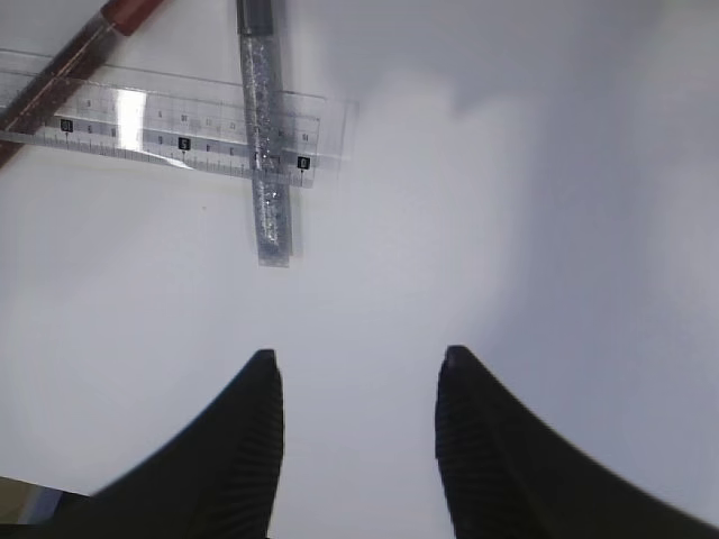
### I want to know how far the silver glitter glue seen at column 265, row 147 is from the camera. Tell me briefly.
About 227 mm.

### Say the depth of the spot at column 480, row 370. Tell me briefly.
Looks like 106 mm.

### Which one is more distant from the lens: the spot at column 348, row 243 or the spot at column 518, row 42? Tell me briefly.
The spot at column 348, row 243 lies farther out.

